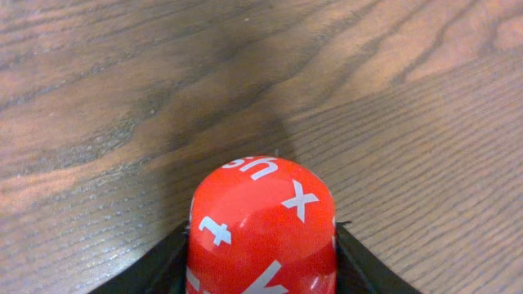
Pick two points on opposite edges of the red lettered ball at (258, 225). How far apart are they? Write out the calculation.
True size ≈ 4.4 cm
Opposite edges: (189, 225), (333, 225)
Apparent size = 333 - 189 = 144 px
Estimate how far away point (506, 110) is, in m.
0.162
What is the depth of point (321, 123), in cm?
14.2
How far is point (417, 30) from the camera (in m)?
0.159
